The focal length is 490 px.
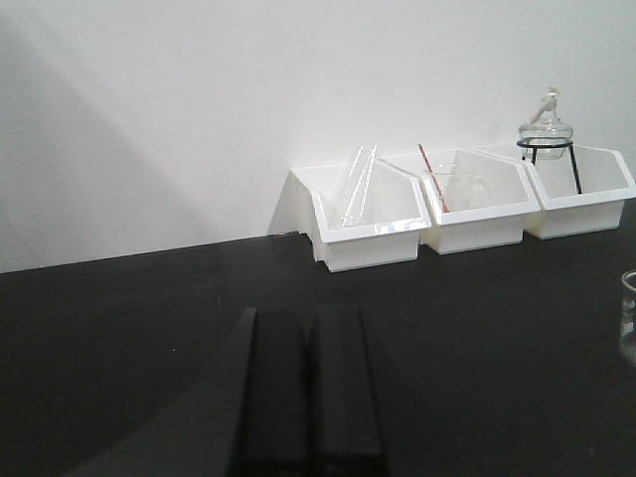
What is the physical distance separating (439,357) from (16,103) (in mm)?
674

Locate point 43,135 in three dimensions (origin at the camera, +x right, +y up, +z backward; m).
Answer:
(-0.393, 0.122, -0.738)

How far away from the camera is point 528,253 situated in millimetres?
669

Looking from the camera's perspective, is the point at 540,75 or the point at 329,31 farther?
the point at 540,75

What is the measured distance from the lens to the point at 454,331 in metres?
0.498

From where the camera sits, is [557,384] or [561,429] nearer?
[561,429]

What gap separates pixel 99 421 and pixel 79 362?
0.112 m

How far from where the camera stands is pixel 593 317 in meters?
0.501

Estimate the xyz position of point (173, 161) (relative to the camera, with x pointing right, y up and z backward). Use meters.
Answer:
(-0.214, 0.089, -0.786)

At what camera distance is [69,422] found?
41.1 cm

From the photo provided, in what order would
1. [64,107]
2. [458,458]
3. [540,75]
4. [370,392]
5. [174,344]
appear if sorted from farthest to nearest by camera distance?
[540,75] → [64,107] → [174,344] → [458,458] → [370,392]

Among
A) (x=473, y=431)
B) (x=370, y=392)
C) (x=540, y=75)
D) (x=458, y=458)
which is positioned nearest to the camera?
(x=370, y=392)

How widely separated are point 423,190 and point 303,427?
62.6 centimetres

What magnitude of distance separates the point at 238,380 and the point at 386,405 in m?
0.026

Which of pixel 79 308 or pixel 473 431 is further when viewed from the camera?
pixel 79 308

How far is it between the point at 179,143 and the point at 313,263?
0.292m

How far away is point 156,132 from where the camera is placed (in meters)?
0.770

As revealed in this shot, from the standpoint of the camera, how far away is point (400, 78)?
826 millimetres

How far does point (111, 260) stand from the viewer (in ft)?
2.584

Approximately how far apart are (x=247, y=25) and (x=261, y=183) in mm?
248

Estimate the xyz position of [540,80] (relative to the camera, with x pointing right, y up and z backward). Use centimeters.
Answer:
(41.4, 24.2, -88.0)

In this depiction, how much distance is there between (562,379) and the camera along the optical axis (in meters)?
0.412

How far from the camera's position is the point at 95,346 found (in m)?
0.529
